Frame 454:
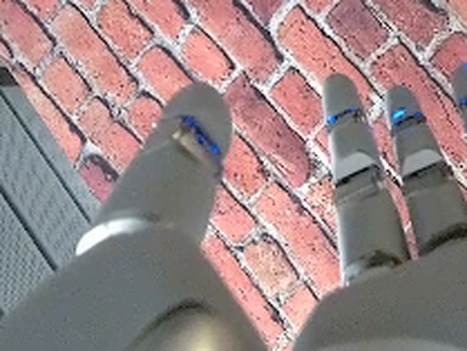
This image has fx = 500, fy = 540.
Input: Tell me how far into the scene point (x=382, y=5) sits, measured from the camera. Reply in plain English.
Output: The image puts point (x=382, y=5) at a depth of 65.2 centimetres.
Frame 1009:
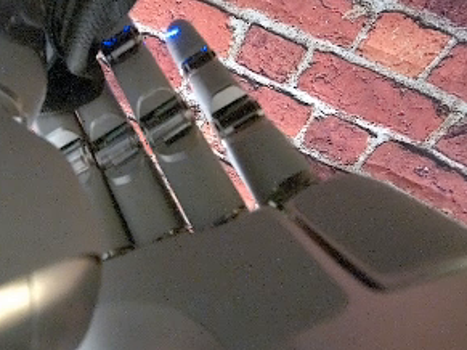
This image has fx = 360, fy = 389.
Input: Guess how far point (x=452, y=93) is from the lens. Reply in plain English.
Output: Point (x=452, y=93) lies at roughly 56.0 centimetres from the camera.
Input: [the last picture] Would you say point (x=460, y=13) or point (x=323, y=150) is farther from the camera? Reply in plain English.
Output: In terms of distance to the camera, between point (x=460, y=13) and point (x=323, y=150) the larger belongs to point (x=323, y=150).
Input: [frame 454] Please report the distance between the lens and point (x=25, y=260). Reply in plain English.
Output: From where the picture was taken, point (x=25, y=260) is about 168.3 centimetres away.
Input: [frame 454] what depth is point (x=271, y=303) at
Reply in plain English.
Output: Seen from the camera, point (x=271, y=303) lies at a depth of 81.1 centimetres.
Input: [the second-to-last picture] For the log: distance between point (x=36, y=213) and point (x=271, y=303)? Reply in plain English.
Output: distance from point (x=36, y=213) to point (x=271, y=303) is roughly 116.9 centimetres
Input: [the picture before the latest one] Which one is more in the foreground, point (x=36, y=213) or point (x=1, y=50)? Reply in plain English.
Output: Comparing how far point (x=36, y=213) and point (x=1, y=50) are from the camera, the nearer is point (x=1, y=50).
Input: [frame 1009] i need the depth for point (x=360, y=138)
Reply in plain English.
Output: Judging by eye, point (x=360, y=138) is 59.1 centimetres from the camera.
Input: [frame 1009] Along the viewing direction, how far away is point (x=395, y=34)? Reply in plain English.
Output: The camera depth at point (x=395, y=34) is 52.0 centimetres.
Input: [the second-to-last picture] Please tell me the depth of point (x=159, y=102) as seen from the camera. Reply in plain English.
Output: Relative to the camera, point (x=159, y=102) sits at a depth of 85.5 centimetres.
